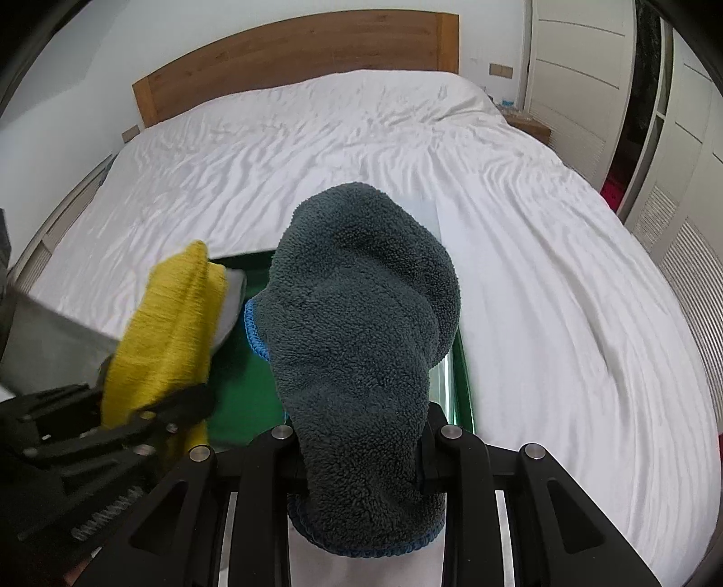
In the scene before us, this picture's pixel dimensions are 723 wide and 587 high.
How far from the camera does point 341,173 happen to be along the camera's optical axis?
0.527 meters

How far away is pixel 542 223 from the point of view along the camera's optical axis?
0.403 m

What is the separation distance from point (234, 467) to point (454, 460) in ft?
0.205

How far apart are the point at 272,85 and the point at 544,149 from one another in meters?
1.272

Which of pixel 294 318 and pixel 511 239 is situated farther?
pixel 511 239

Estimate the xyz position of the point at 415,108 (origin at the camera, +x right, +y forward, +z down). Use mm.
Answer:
(177, 826, -746)

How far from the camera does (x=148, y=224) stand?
504 mm

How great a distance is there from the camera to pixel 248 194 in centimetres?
51.3

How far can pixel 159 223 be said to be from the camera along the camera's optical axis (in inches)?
19.53

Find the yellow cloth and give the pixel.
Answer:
[166, 329]

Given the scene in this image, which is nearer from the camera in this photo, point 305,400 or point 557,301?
point 305,400

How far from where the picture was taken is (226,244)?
0.418m

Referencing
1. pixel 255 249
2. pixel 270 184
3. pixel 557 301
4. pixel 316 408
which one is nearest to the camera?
pixel 316 408

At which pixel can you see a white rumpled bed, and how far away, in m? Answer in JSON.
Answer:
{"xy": [542, 270], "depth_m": 0.338}

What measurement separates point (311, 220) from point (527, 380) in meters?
0.276

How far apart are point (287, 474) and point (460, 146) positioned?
0.768 m

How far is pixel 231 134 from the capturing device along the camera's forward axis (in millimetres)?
850

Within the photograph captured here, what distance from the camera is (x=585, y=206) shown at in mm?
437

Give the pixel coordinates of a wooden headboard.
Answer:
(294,49)

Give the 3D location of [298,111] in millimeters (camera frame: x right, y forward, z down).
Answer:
(-283, 900, -807)
